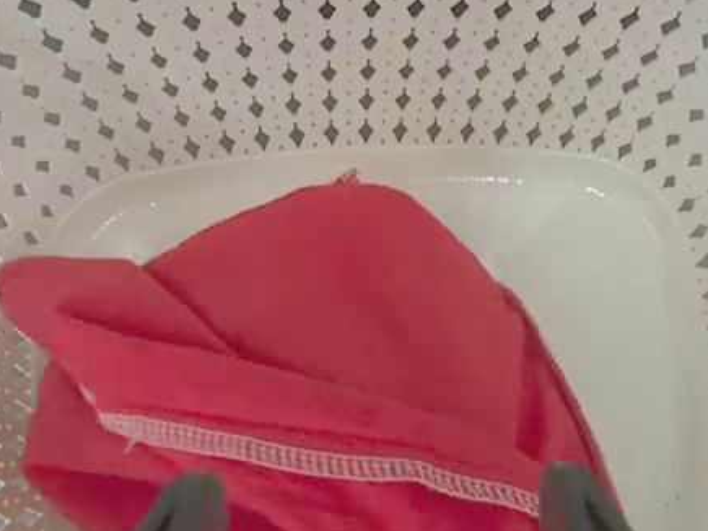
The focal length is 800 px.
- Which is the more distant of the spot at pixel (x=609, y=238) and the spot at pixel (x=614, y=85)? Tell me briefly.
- The spot at pixel (x=609, y=238) is more distant.
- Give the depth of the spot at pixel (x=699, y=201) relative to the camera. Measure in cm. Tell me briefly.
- About 21.9 centimeters from the camera.
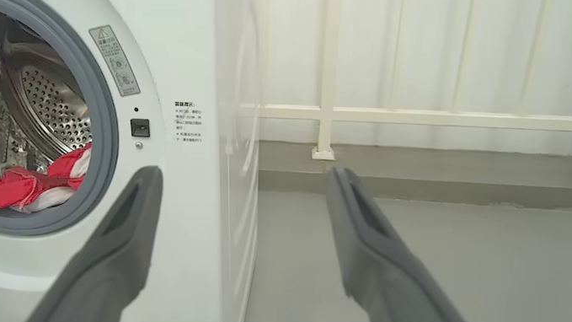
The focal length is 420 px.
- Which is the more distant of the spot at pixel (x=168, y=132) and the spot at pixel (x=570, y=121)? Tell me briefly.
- The spot at pixel (x=570, y=121) is more distant.
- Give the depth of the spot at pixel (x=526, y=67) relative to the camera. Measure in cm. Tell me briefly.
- About 125.9 centimeters from the camera.
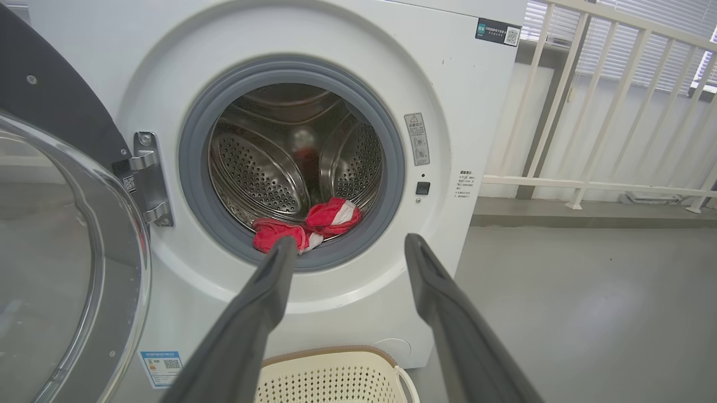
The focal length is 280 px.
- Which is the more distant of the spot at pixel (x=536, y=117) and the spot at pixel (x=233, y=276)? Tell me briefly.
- The spot at pixel (x=536, y=117) is more distant.
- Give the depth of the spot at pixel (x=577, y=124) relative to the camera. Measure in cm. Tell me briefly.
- About 128.1 centimeters from the camera.
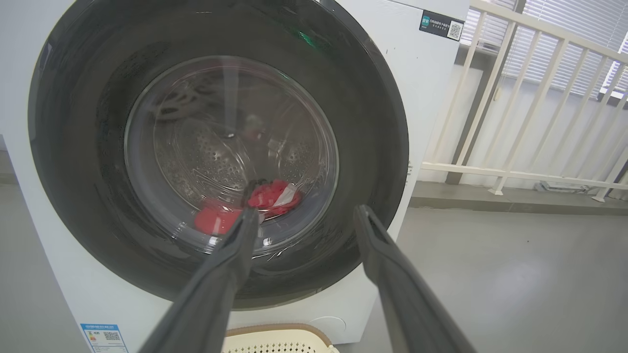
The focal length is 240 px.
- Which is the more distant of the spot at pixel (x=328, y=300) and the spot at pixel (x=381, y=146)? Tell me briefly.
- The spot at pixel (x=328, y=300) is more distant.
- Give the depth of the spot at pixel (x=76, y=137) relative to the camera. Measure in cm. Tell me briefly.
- About 26.0 centimeters from the camera.
